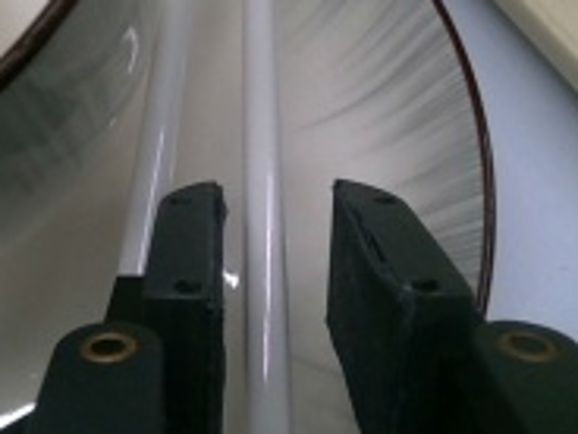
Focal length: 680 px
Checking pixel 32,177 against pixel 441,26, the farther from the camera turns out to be pixel 441,26.
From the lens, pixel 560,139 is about 14.4 cm away.
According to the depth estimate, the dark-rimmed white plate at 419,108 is 12.2 cm from the camera.
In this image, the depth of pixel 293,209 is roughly 12.8 cm.
